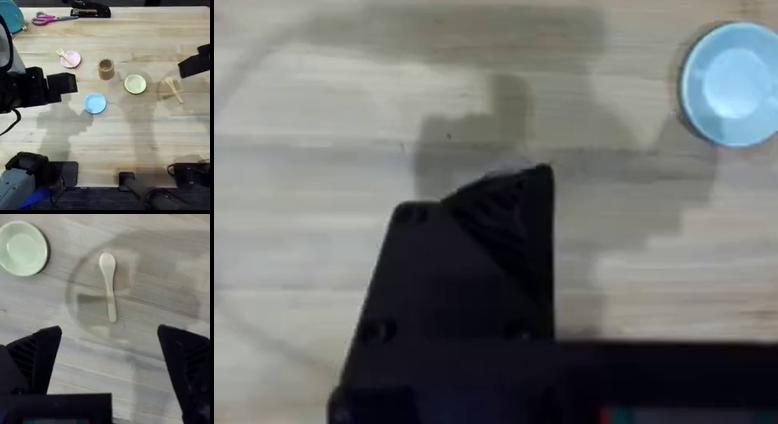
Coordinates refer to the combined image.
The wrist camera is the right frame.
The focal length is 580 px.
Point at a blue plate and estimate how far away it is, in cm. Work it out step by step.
Location: (738, 85)
Endpoints: (737, 22), (737, 147)
Size in pixels = 147 - 22 = 125 px
Actual size ≈ 7.9 cm
Distance = focal length * actual size / size in pixels = 580 * 7.9 / 125 = 36.7 cm
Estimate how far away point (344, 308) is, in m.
0.352
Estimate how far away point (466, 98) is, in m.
0.349
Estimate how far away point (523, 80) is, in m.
0.354
